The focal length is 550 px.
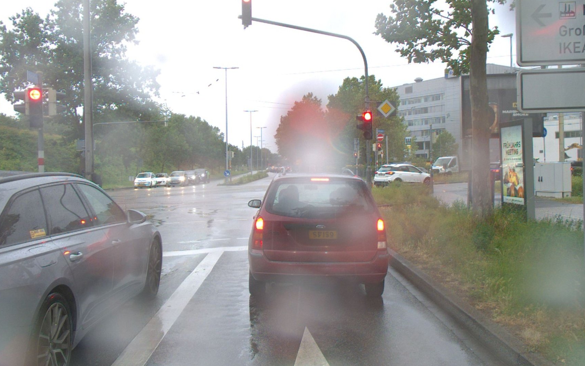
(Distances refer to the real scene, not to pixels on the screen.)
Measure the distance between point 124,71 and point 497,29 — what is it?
6516cm

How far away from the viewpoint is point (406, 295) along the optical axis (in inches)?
239

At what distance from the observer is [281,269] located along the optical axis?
6.05 m

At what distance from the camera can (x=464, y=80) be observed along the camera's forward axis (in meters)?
7.03

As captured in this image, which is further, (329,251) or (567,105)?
(567,105)

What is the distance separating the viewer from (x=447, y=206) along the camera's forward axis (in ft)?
43.8

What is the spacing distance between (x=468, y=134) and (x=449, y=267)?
1893 millimetres

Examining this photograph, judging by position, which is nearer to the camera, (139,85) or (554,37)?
(554,37)

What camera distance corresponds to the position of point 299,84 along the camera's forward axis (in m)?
16.7

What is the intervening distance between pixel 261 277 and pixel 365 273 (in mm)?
1134

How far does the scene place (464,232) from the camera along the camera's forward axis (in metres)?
10.3

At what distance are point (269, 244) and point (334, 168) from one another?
3.52 ft

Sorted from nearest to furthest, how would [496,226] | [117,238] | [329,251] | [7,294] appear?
1. [7,294]
2. [117,238]
3. [329,251]
4. [496,226]

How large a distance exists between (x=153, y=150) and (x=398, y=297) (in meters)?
71.0

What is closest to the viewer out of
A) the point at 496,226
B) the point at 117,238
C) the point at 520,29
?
the point at 117,238

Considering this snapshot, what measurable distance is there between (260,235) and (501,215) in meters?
5.85

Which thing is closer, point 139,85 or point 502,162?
point 502,162

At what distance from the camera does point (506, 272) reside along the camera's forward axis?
22.5 feet

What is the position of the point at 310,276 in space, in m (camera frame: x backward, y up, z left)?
(-6.03, -0.97, -0.19)

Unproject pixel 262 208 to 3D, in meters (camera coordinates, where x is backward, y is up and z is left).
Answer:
(-6.09, -0.27, 0.34)

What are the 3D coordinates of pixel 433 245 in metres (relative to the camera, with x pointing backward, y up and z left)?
(-9.27, -1.00, -2.36)

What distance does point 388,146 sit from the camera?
6.18 m

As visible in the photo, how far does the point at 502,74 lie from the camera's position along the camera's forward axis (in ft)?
22.7
